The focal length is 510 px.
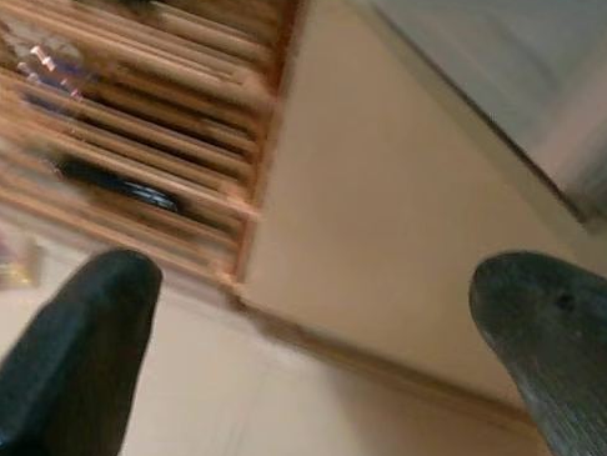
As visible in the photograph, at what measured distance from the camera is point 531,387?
87 millimetres

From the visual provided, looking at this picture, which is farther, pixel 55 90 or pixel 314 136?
pixel 55 90

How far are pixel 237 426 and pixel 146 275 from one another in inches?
28.84

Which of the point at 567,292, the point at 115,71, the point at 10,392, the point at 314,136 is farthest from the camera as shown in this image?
the point at 115,71

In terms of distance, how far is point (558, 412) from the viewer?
0.263 ft

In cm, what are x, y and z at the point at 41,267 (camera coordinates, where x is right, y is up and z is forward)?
(-43.1, -6.6, 80.7)

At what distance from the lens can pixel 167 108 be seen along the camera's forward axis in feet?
2.52

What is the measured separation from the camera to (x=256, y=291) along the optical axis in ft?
2.61

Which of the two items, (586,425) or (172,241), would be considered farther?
(172,241)

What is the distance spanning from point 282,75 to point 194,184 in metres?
0.31

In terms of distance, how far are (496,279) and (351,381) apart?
776mm

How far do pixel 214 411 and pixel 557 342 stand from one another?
750mm

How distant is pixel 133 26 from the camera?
49.8cm

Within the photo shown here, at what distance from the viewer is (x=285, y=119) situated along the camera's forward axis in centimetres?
48.5

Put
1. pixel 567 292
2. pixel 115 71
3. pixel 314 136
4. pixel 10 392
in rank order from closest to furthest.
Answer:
pixel 10 392, pixel 567 292, pixel 314 136, pixel 115 71

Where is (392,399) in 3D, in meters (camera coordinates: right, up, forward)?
(0.146, -0.281, 0.833)

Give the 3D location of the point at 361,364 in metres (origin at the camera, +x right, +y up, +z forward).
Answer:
(0.096, -0.228, 0.848)

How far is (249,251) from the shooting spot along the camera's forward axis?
0.72 metres

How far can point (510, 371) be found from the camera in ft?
0.31

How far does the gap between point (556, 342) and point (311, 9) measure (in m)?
0.37

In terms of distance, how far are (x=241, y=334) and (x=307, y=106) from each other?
0.47 meters

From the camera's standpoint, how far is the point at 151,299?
92mm

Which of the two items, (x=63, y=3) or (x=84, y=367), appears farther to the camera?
(x=63, y=3)
